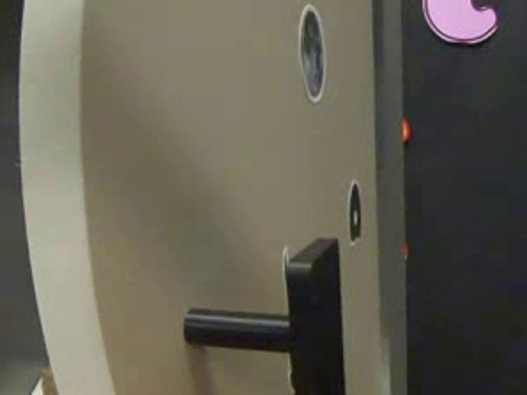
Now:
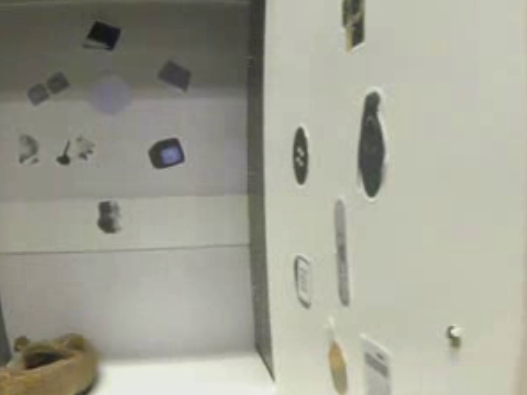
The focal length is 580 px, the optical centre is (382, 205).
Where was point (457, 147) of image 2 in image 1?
moved
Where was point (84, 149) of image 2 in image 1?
hidden
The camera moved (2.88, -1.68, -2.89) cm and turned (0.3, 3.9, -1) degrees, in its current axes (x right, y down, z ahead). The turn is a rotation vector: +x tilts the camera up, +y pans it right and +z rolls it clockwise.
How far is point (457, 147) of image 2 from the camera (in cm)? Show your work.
In image 1: it moved, so can't triangulate
Depth by eye: about 17.4 cm
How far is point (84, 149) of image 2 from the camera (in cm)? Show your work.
In image 1: hidden, so can't triangulate
Depth by eye: about 66.1 cm
